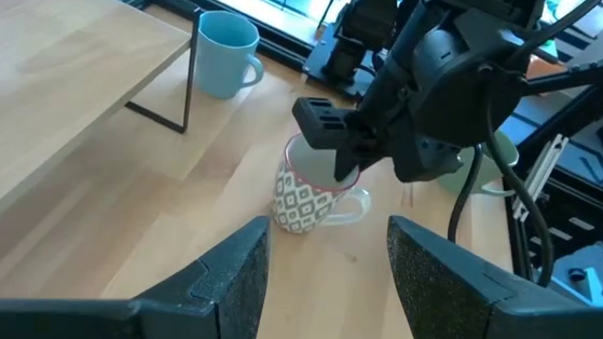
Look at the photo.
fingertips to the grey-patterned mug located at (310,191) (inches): 10
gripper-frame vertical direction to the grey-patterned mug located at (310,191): down
